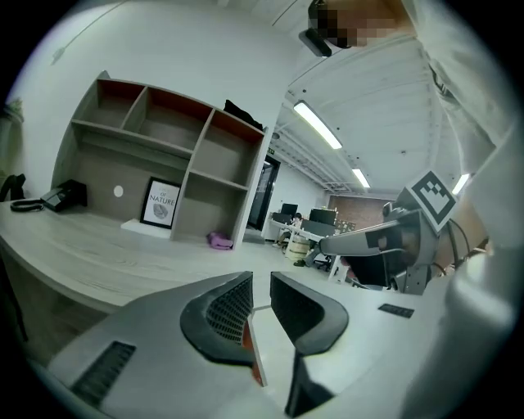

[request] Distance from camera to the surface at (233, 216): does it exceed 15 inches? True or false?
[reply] True
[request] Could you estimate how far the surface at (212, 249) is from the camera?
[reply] From where the picture was taken, the surface at (212, 249) is about 17.7 inches away.
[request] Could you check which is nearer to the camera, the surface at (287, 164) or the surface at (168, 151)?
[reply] Measured from the camera, the closer of the surface at (287, 164) and the surface at (168, 151) is the surface at (168, 151).
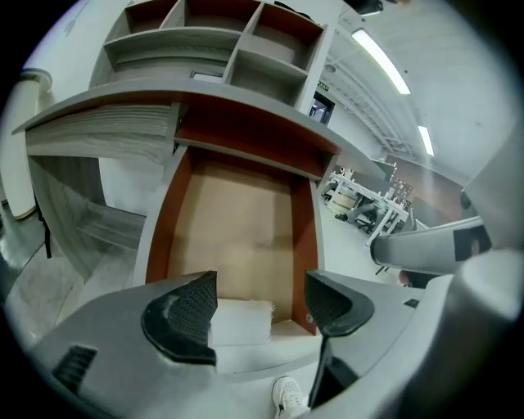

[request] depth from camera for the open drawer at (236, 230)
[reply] The distance between the camera and the open drawer at (236, 230) comes out to 6.4 inches.
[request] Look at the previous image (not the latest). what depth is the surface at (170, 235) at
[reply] In camera coordinates, the surface at (170, 235) has a depth of 15.1 inches.
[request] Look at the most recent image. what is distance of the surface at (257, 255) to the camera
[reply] Looking through the camera, the surface at (257, 255) is about 6.3 inches away.
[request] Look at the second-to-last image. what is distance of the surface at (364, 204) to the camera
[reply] The photo places the surface at (364, 204) at a depth of 151.1 inches.
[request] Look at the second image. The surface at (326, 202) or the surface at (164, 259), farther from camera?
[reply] Between the surface at (326, 202) and the surface at (164, 259), the one lying at greater depth is the surface at (326, 202).
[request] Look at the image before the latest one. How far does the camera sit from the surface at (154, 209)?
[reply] From where the picture was taken, the surface at (154, 209) is about 16.7 inches away.
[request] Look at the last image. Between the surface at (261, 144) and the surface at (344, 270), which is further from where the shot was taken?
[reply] Measured from the camera, the farther of the surface at (344, 270) and the surface at (261, 144) is the surface at (344, 270).
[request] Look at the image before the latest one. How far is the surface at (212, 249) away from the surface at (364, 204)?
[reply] The surface at (364, 204) lies at a distance from the surface at (212, 249) of about 210.8 inches.
